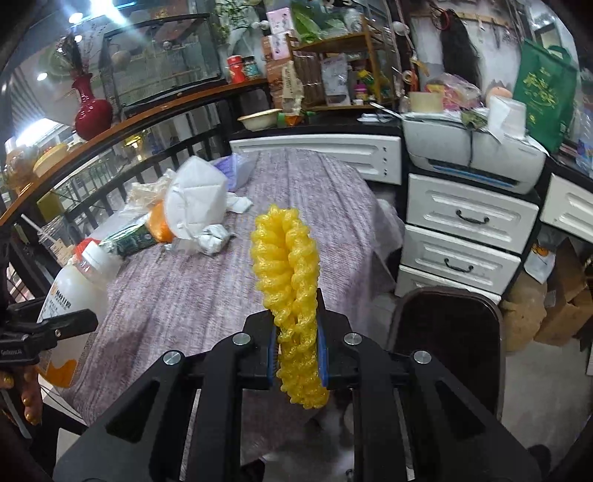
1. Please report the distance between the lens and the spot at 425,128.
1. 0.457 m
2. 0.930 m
1
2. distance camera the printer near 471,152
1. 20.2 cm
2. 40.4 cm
2
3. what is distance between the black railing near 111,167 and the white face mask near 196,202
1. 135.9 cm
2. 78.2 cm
1
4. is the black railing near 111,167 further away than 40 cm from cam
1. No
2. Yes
2
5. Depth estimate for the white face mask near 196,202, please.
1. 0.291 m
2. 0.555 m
1
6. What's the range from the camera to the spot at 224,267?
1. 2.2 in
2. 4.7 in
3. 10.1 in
3
